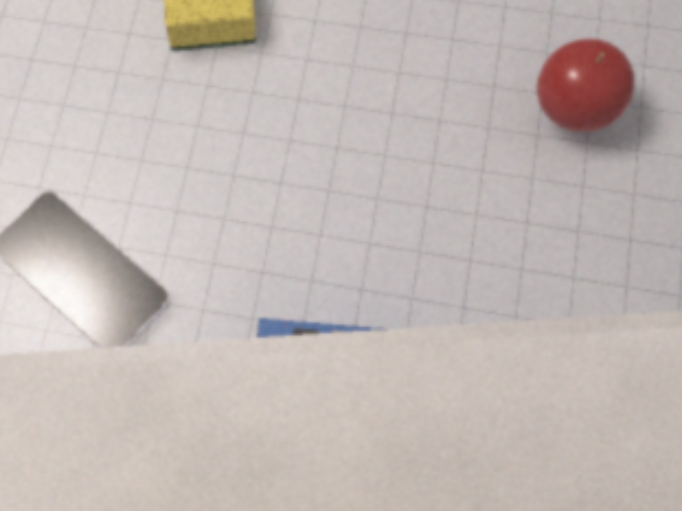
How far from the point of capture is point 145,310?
71.4 centimetres

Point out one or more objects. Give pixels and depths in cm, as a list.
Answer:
- phone [82,273]: 72.2 cm

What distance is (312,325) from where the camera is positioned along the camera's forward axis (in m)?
0.657

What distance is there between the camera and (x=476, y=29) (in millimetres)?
826

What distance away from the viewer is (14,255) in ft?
2.378

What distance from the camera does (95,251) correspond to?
72.9 cm

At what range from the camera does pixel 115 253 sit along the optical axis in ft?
2.394

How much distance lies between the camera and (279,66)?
806mm

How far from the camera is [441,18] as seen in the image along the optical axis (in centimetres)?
82.9
